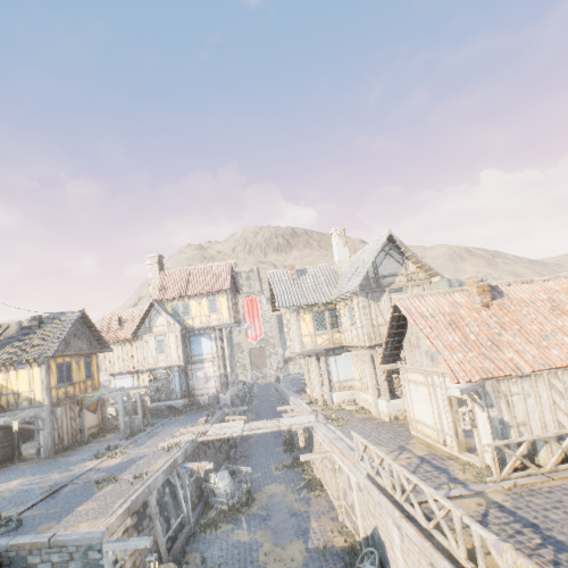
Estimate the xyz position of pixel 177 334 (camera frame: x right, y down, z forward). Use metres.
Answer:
(-9.39, 4.55, 31.12)

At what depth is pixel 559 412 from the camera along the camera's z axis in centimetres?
1176

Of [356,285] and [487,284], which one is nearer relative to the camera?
[487,284]

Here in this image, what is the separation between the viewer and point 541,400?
38.6 ft

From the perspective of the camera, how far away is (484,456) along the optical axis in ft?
39.0

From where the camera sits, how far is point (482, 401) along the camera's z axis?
11.5 meters

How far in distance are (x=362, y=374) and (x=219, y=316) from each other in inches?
556

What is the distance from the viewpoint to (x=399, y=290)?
67.9 ft

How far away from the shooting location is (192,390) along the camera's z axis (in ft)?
103

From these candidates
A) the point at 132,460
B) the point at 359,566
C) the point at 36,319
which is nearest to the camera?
the point at 359,566

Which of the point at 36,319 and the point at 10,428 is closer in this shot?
the point at 10,428

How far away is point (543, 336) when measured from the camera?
510 inches

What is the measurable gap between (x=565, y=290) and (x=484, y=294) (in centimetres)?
343

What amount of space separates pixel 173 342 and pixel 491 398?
2536 cm

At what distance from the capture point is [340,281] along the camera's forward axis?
25.5 meters

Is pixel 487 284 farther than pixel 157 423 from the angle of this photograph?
No

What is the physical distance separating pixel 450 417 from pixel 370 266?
9.44 metres

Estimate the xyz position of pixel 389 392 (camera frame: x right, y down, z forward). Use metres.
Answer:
(5.59, 5.91, 19.84)

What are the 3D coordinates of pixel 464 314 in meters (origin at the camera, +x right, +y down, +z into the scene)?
(6.59, 1.17, 13.96)

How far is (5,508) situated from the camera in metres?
12.9

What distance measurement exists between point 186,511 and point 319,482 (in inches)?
298

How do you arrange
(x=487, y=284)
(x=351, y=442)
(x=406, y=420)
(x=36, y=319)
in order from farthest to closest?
(x=36, y=319) → (x=406, y=420) → (x=351, y=442) → (x=487, y=284)

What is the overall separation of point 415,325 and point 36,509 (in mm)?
15563
